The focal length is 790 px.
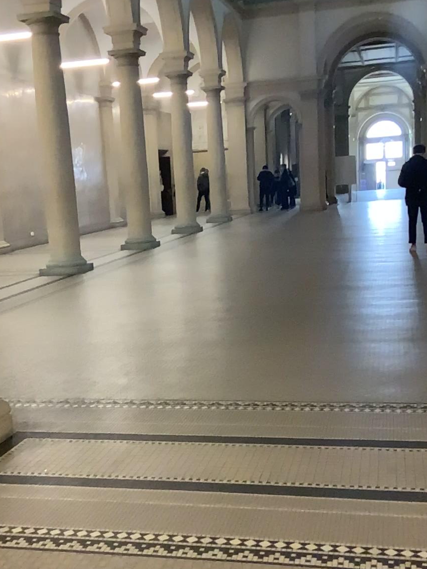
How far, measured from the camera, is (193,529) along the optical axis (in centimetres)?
342

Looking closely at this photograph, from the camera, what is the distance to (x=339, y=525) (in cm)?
337

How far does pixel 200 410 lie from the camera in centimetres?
496

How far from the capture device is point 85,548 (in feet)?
10.8

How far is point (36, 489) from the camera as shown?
3988 millimetres

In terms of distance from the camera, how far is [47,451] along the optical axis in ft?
14.8

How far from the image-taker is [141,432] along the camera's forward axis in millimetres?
4710
